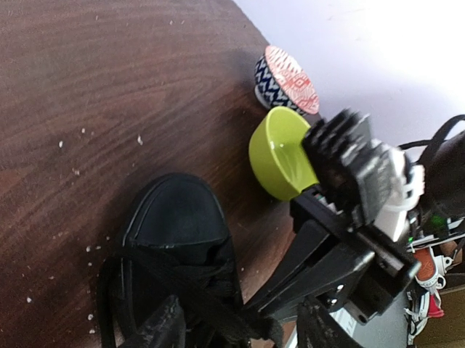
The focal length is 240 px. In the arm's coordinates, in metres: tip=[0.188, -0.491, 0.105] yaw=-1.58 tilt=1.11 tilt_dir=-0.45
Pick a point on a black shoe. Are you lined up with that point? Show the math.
Black shoe: at (176, 250)
Spot straight below the gripper: (210, 307)
Error right in the picture ≈ -0.007 m
Error up in the picture ≈ 0.033 m
Picture right, in the arm's axes = (cos(yaw), sin(yaw)) = (cos(-1.58), sin(-1.58)) = (-0.009, -1.000)
Picture up, in the arm's axes = (-sin(yaw), cos(yaw)) = (1.000, -0.009)
Move = error right · picture right + error up · picture up = -0.007 · (-0.009, -1.000) + 0.033 · (1.000, -0.009) = (0.033, 0.007) m
New position = tip + move = (0.188, -0.491) + (0.033, 0.007) = (0.221, -0.484) m
Length of the move = √(0.033² + 0.007²) = 0.034 m
Lined up (within 0.02 m)? 0.034 ≥ 0.02, so no
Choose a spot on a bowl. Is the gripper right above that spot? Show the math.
Bowl: at (272, 87)
Spot straight below the gripper: (210, 307)
Error right in the picture ≈ 0.083 m
Error up in the picture ≈ 0.244 m
Picture right, in the arm's axes = (cos(yaw), sin(yaw)) = (cos(-1.58), sin(-1.58)) = (-0.009, -1.000)
Picture up, in the arm's axes = (-sin(yaw), cos(yaw)) = (1.000, -0.009)
Move = error right · picture right + error up · picture up = 0.083 · (-0.009, -1.000) + 0.244 · (1.000, -0.009) = (0.243, -0.085) m
New position = tip + move = (0.188, -0.491) + (0.243, -0.085) = (0.431, -0.576) m
Length of the move = √(0.243² + (-0.085)²) = 0.257 m
Lined up (within 0.02 m)? 0.257 ≥ 0.02, so no
